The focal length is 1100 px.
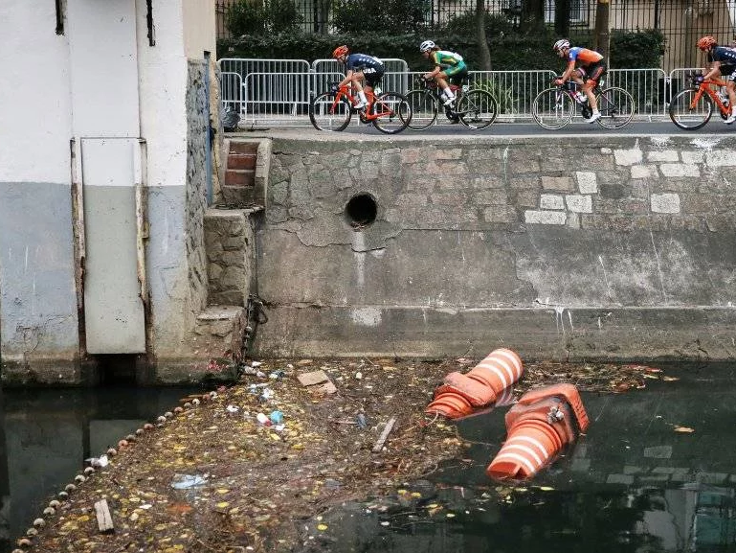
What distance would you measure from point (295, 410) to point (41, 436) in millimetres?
2357

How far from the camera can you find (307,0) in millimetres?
25871

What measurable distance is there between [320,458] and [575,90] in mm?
9343

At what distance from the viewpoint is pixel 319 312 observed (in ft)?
40.8

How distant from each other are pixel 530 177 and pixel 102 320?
511 cm

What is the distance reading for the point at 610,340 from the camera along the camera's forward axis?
40.1 ft

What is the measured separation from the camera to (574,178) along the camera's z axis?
12764 millimetres

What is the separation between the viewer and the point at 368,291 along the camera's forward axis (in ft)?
41.1

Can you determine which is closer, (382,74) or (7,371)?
(7,371)

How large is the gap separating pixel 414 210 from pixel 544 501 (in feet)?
16.6

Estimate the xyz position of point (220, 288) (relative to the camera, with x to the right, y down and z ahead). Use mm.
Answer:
(-1617, 126, 12059)

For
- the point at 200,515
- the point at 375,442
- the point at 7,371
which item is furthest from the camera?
the point at 7,371

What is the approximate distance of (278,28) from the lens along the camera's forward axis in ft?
82.5

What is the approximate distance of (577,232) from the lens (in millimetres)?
12623

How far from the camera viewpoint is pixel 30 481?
9138 millimetres

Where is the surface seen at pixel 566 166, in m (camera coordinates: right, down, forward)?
(2.31, -1.29, 12.81)

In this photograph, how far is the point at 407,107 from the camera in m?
15.9

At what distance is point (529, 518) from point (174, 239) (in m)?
4.98

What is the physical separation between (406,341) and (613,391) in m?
2.38

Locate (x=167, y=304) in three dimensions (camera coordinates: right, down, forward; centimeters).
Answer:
(-205, 28, 1123)

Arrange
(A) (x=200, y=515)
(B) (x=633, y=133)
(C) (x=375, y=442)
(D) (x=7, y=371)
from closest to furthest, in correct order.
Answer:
(A) (x=200, y=515), (C) (x=375, y=442), (D) (x=7, y=371), (B) (x=633, y=133)

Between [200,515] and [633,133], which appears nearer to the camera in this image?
[200,515]

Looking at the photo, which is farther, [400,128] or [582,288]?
[400,128]
